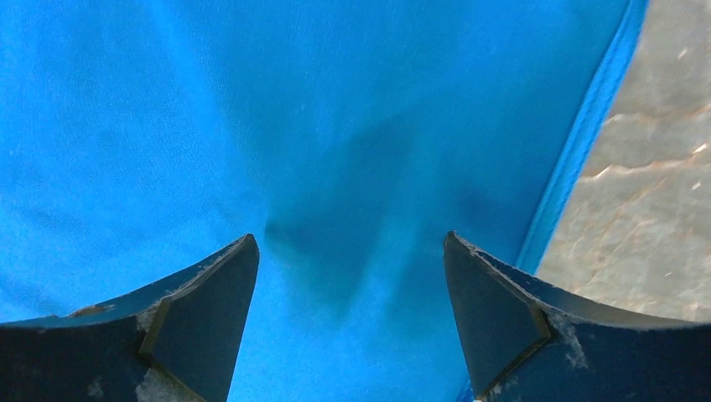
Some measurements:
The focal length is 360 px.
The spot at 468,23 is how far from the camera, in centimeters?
approx. 14.0cm

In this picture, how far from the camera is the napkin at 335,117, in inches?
approx. 6.0in

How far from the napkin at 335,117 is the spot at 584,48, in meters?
approx. 0.099m

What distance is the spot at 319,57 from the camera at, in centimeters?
approx. 14.8cm

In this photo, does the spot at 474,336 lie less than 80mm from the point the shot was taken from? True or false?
false

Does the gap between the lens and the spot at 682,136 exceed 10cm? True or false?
true

